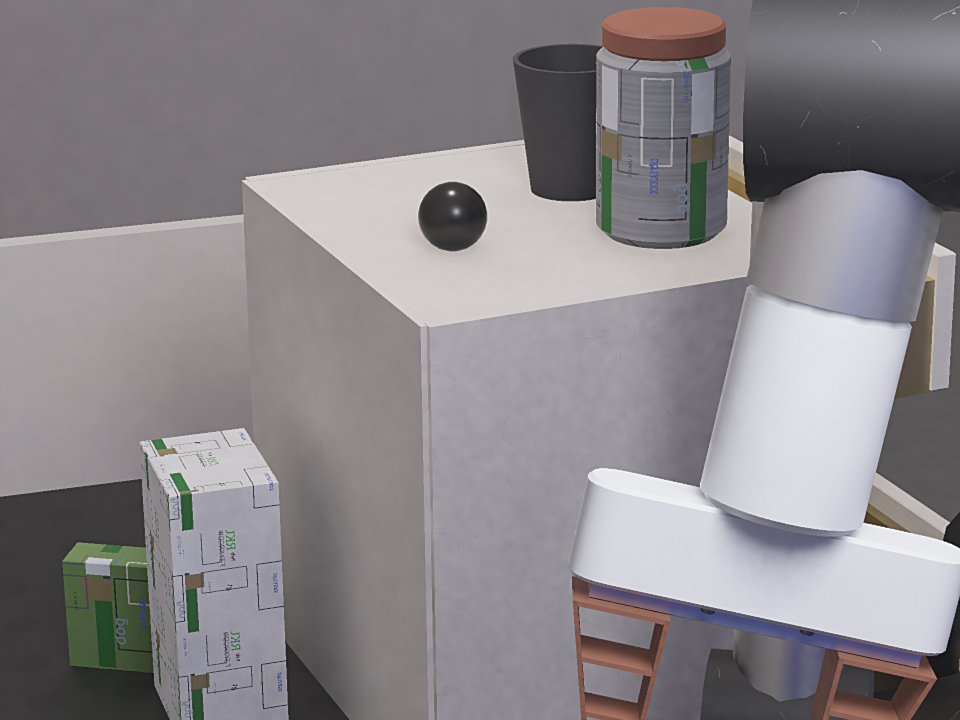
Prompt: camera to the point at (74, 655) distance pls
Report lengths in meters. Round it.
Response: 1.7m

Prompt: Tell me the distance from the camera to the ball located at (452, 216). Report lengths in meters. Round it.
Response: 1.5m

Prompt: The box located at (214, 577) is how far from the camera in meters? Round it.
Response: 1.6m

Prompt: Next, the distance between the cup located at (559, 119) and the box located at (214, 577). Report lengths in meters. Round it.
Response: 0.3m

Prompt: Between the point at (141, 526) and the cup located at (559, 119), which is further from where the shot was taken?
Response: the point at (141, 526)

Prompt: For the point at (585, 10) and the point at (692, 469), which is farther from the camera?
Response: the point at (585, 10)

